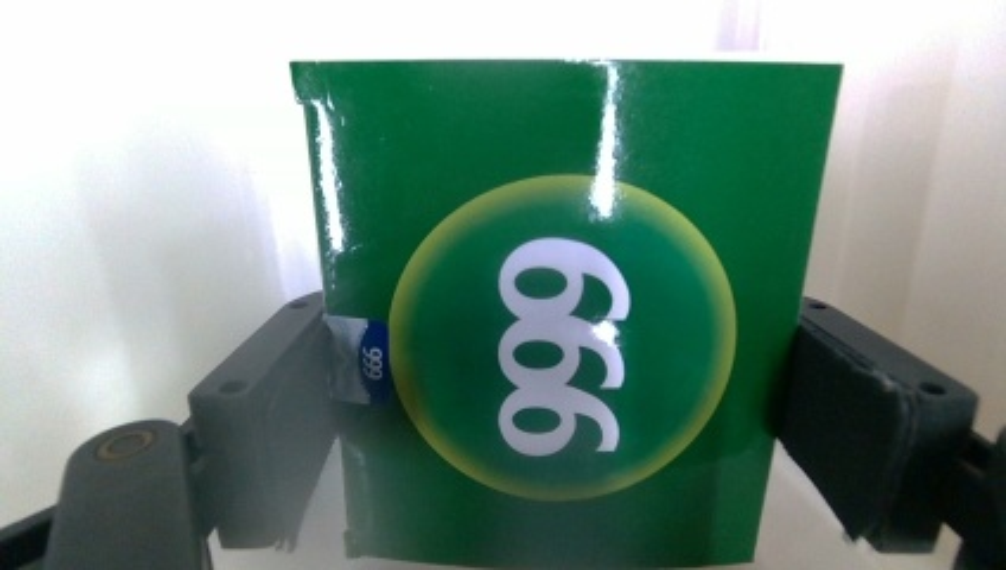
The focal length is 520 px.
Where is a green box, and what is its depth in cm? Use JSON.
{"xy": [563, 203], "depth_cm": 7.3}
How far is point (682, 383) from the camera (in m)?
0.080
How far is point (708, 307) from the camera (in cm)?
7.7
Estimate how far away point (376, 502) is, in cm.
8.8
